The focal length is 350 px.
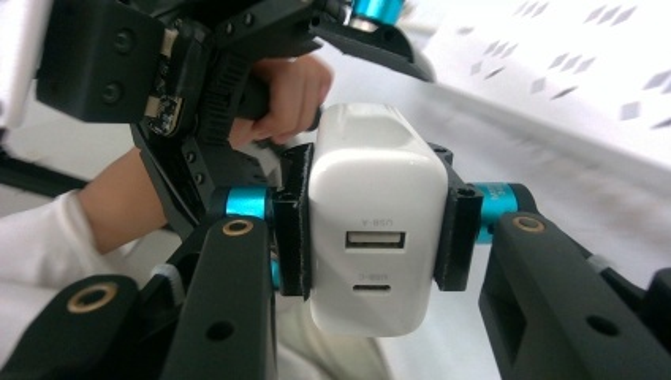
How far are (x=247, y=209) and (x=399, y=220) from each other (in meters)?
0.036

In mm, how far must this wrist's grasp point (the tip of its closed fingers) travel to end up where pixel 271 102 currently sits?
100

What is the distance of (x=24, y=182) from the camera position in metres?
1.065

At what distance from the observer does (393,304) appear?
94 mm

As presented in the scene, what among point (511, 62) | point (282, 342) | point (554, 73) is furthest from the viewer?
point (282, 342)

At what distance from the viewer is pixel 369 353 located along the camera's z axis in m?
0.377

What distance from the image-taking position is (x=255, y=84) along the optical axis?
7.04 inches

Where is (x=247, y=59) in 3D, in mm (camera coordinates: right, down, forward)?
(-37, -56, 147)

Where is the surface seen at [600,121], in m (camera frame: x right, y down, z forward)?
(0.111, -0.028, 0.142)

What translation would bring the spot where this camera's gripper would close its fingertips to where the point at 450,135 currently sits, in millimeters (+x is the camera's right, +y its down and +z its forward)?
(70, -44, 122)

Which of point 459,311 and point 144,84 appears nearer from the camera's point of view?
point 144,84

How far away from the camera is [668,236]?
0.445 feet

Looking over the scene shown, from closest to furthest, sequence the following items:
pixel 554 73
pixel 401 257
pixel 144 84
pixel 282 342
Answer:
pixel 401 257 < pixel 144 84 < pixel 554 73 < pixel 282 342

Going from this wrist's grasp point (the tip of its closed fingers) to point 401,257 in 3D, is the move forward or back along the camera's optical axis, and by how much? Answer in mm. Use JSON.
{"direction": "back", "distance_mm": 26}

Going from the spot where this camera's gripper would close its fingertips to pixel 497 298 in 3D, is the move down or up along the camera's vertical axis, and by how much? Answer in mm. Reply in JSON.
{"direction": "down", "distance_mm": 18}

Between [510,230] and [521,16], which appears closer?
[510,230]

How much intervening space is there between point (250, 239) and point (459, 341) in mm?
154

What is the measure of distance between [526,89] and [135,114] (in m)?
0.183

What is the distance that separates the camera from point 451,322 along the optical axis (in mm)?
186

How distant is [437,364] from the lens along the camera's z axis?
0.183m

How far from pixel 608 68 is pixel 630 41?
13mm

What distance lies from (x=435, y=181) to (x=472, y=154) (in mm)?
153

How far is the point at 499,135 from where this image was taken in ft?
0.679

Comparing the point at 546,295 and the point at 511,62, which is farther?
the point at 511,62

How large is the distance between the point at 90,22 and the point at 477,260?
0.201 metres

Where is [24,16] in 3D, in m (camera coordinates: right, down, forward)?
(-0.100, -0.055, 0.110)

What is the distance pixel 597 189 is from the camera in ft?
0.522
